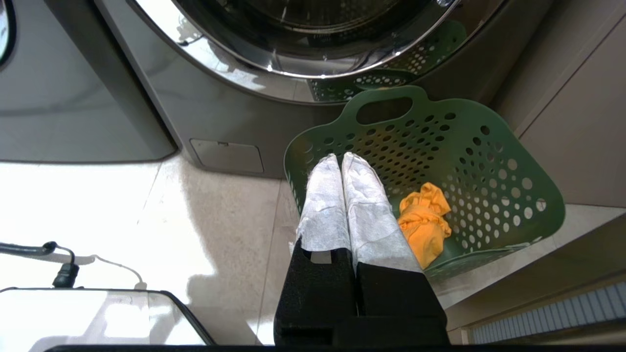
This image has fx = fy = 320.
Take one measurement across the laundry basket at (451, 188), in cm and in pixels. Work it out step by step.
True span: about 38.5 cm
Endpoints: (323, 124), (547, 237)
Span in the image = sqrt((547 - 323)^2 + (237 - 124)^2) = 251 px
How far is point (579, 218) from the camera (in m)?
0.789
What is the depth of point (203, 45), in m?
0.495
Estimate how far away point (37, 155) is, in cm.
81.9
